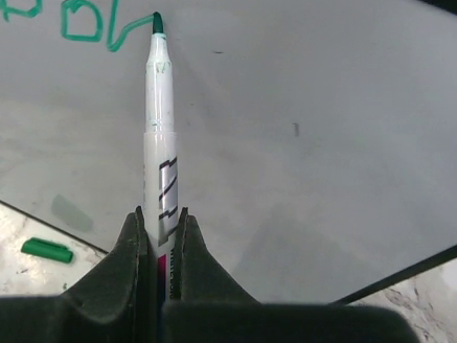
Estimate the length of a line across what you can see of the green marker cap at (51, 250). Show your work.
Physical span ≈ 4.3 cm
Opposite edges: (23, 244), (72, 255)
Apparent span = √((72 − 23)² + (255 − 244)²) = 50 px
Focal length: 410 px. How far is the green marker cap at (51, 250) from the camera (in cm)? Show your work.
Depth = focal length × physical span ÷ apparent span = 410 × 4.3 ÷ 50 = 35.3 cm
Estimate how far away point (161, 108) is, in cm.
12.1
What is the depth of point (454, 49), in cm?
9.7
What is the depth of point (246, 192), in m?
0.187
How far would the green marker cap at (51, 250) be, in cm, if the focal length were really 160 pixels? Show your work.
Depth = focal length × physical span ÷ apparent span = 160 × 4.3 ÷ 50 = 13.8 cm
